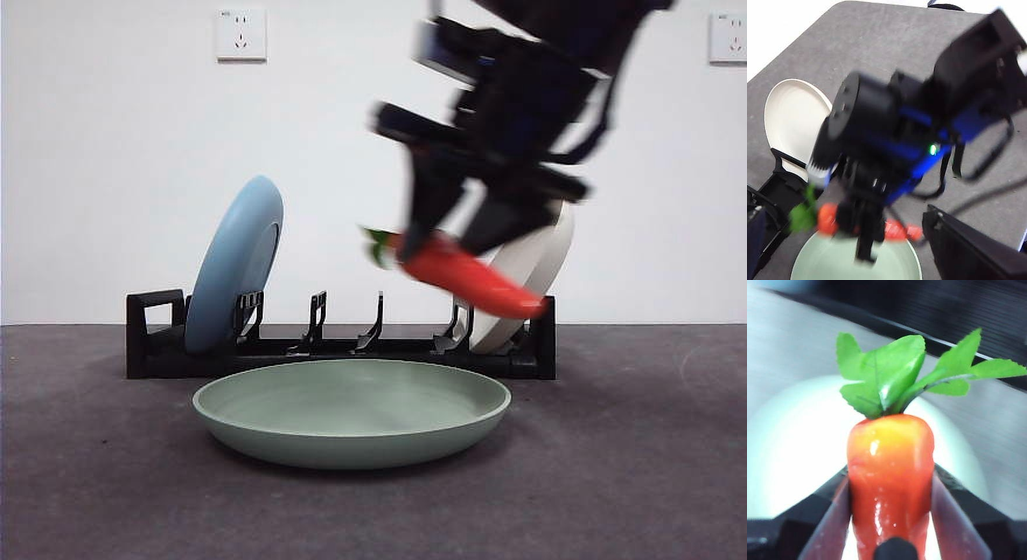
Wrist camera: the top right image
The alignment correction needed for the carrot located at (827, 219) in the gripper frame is 2 centimetres to the left and 11 centimetres down.
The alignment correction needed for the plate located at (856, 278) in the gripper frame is 2 centimetres to the right and 26 centimetres down.
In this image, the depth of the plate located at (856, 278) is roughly 45 centimetres.
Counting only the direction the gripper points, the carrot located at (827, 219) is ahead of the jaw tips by 16 centimetres.
